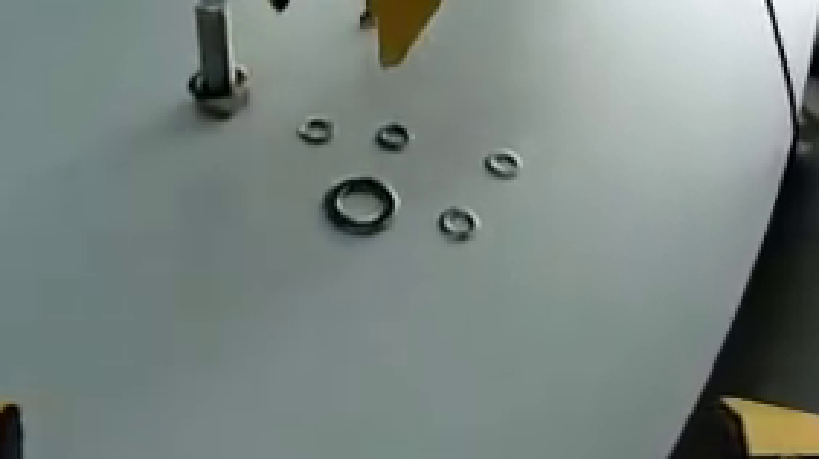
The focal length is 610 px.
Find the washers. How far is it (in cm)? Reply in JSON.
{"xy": [358, 204], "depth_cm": 29.8}
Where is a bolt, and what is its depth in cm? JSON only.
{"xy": [219, 59], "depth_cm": 32.6}
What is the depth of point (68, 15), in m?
0.425
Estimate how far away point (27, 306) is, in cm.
24.0
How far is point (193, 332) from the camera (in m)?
0.239
